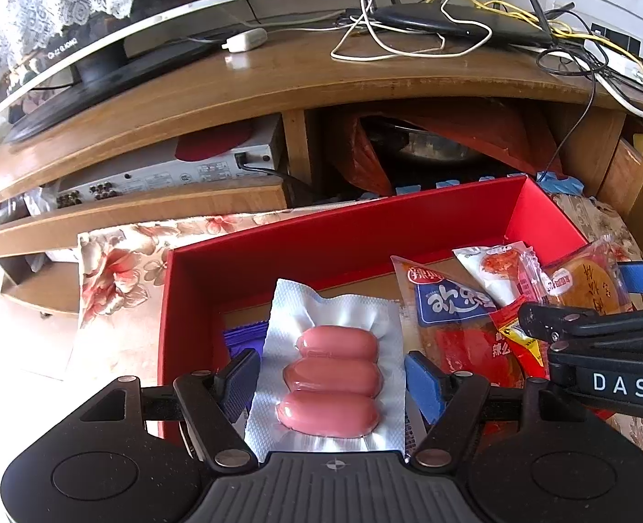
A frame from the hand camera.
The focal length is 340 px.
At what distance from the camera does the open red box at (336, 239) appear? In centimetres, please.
23.8 centimetres
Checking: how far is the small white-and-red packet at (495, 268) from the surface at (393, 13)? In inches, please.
14.1 inches
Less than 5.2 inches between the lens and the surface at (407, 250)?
No
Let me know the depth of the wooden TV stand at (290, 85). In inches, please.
9.7 inches
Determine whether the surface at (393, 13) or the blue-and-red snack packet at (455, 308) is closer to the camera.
The blue-and-red snack packet at (455, 308)
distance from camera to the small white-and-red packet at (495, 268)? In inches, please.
8.7 inches
